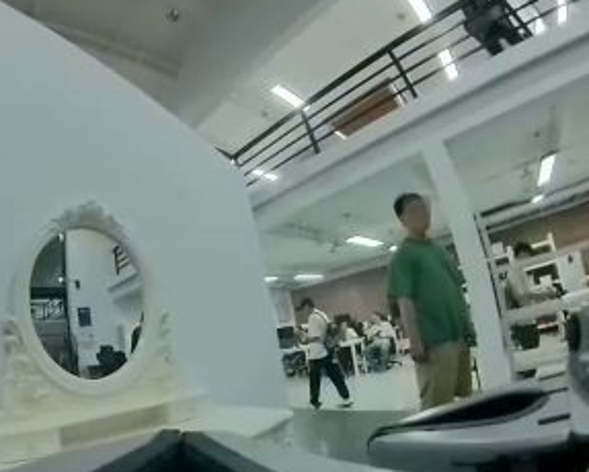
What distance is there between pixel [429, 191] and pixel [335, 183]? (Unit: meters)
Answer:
Pixel [429, 191] and pixel [335, 183] sit about 1.232 m from each other.
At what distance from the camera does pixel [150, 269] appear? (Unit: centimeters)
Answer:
The z-distance from the camera to pixel [150, 269] is 118.4 cm.
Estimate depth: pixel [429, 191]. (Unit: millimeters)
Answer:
Along the camera's viewing axis, pixel [429, 191] is 4108 mm out.
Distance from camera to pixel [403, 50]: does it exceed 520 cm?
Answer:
Nope
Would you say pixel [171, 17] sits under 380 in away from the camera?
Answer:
Yep
